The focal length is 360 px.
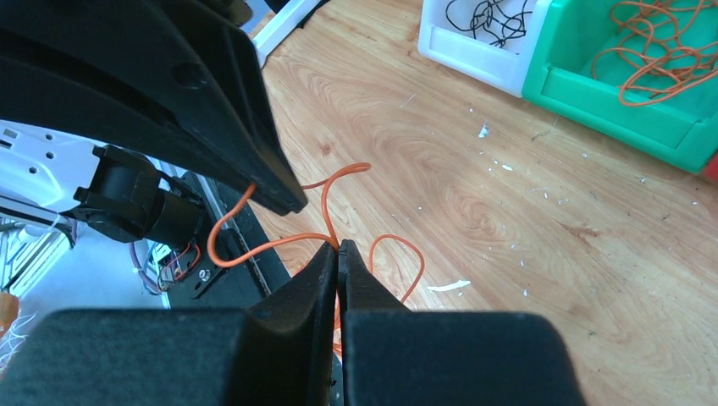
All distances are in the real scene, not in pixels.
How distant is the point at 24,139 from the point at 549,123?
1.453ft

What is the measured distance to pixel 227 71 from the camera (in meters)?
0.14

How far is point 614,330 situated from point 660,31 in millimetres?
223

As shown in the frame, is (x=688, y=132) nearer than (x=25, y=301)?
Yes

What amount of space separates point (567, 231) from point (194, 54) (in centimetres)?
25.5

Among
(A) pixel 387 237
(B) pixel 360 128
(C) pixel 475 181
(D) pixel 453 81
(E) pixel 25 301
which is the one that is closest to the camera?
(C) pixel 475 181

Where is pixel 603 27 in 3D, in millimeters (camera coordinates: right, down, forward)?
(187, -131, 272)

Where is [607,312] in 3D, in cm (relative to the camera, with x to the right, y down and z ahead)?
(15.7, 7.0, 22.4)

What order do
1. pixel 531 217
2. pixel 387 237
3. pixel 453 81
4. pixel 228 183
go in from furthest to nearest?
pixel 453 81 > pixel 387 237 > pixel 531 217 > pixel 228 183

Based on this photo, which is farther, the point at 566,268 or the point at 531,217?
the point at 531,217

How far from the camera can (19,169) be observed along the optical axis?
30.8 cm

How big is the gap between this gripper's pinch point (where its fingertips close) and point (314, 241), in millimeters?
225

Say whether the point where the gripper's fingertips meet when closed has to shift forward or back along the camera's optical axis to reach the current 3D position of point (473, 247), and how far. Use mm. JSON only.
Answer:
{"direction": "forward", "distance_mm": 135}

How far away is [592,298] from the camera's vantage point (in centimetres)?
23.1

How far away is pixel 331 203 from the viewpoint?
37.9 centimetres

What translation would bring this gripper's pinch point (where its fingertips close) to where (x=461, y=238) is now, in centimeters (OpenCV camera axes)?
(9.0, 1.1, 14.3)

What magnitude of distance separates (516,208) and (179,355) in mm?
283

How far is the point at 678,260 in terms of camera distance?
0.22 m

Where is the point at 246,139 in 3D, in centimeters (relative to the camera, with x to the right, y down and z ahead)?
(-3.8, -2.2, 12.8)

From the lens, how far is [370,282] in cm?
9.7

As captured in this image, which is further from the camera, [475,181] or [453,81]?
[453,81]

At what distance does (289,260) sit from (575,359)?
0.26 metres

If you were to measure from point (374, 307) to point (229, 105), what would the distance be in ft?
0.26

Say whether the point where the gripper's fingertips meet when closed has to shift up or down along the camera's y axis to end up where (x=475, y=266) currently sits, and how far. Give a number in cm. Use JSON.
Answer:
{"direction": "down", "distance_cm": 3.1}

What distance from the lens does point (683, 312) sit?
206mm

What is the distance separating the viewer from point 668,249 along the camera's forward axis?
221mm

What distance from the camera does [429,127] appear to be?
351 millimetres
